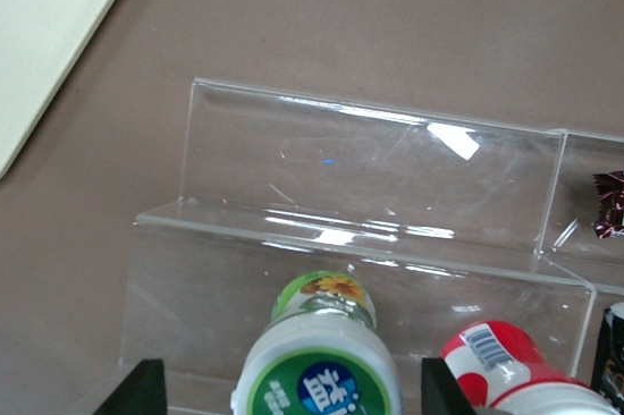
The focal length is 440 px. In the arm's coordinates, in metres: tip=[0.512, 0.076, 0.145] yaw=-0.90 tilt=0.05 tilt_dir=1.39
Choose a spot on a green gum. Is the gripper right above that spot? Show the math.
Green gum: pixel (317, 390)
Spot straight below the gripper: (297, 362)
Error right in the picture ≈ 0.009 m
Error up in the picture ≈ 0.000 m
Picture right, in the arm's axes = (cos(yaw), sin(yaw)) = (cos(-0.90), sin(-0.90)) = (0.622, -0.783)
Picture up, in the arm's axes = (-sin(yaw), cos(yaw)) = (0.783, 0.622)
Move = error right * picture right + error up * picture up = 0.009 * (0.622, -0.783) + 0.000 * (0.783, 0.622) = (0.006, -0.007) m
Goal = tip + move = (0.512, 0.076) + (0.006, -0.007) = (0.518, 0.069) m
Distance to move = sqrt(0.006^2 + (-0.007)^2) = 0.009 m
Lined up (within 0.02 m)? 0.009 < 0.02, so yes
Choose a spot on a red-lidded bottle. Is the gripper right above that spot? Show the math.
Red-lidded bottle: pixel (522, 377)
Spot straight below the gripper: (297, 362)
Error right in the picture ≈ 0.083 m
Error up in the picture ≈ -0.010 m
Picture right, in the arm's axes = (cos(yaw), sin(yaw)) = (cos(-0.90), sin(-0.90)) = (0.622, -0.783)
Picture up, in the arm's axes = (-sin(yaw), cos(yaw)) = (0.783, 0.622)
Move = error right * picture right + error up * picture up = 0.083 * (0.622, -0.783) + (-0.010) * (0.783, 0.622) = (0.044, -0.071) m
Goal = tip + move = (0.512, 0.076) + (0.044, -0.071) = (0.556, 0.005) m
Distance to move = sqrt(0.044^2 + (-0.071)^2) = 0.084 m
Lined up (within 0.02 m)? 0.084 >= 0.02, so no
